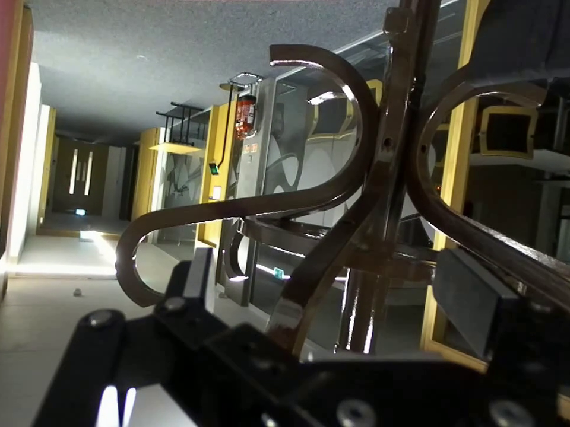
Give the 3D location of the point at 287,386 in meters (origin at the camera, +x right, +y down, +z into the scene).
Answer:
(0.000, 0.033, 0.081)

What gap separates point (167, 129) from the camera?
725.6 cm

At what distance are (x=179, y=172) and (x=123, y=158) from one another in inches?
49.79

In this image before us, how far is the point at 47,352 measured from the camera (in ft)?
11.55

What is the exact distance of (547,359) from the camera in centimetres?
9.6

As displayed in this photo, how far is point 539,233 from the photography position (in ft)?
16.93

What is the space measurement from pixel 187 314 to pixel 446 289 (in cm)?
9.7

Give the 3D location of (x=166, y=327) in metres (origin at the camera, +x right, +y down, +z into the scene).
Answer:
(-0.029, 0.028, 0.104)

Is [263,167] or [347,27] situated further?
[263,167]

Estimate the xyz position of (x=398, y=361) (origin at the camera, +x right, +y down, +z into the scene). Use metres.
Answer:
(0.026, 0.034, 0.101)

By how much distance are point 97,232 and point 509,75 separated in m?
7.72

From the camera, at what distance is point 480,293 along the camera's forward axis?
0.454ft

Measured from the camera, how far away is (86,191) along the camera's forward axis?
7.52 meters

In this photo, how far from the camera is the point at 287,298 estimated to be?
9.23 inches

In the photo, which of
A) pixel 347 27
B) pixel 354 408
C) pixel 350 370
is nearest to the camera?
pixel 354 408

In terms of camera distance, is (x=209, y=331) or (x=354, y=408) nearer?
(x=354, y=408)

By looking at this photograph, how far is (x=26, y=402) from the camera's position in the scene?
9.103 feet

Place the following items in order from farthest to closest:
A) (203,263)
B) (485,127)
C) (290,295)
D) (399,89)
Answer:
(485,127), (399,89), (290,295), (203,263)

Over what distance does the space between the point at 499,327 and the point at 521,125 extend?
4.92m

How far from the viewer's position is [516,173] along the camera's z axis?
5.12 metres

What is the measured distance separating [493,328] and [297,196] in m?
0.31

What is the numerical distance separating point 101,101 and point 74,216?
224.3cm
